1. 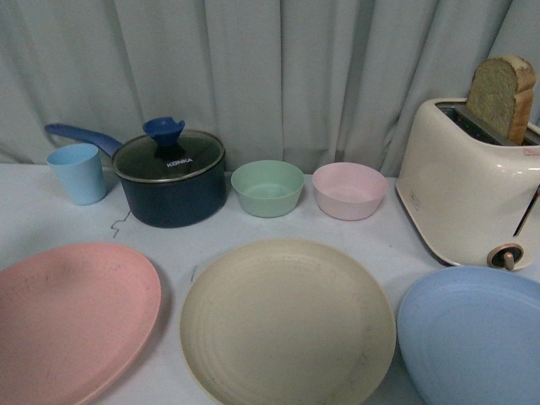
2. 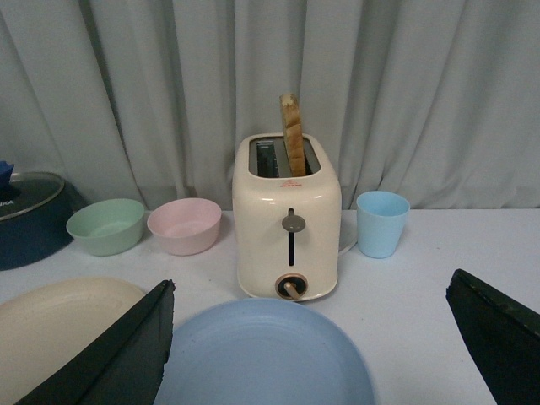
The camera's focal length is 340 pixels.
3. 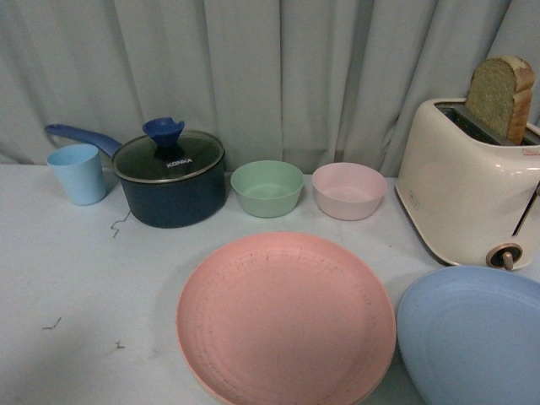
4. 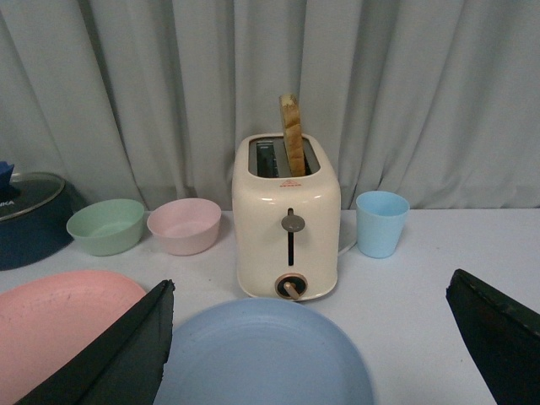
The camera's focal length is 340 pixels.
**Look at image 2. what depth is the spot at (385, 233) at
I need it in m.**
0.478

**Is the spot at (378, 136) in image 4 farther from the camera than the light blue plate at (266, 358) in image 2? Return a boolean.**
true

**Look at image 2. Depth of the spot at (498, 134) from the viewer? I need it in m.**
0.535

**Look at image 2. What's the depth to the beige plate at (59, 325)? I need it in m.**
0.401

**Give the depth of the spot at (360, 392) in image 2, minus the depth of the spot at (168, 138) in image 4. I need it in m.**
-0.235

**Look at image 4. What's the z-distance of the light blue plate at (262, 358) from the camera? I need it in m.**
0.359

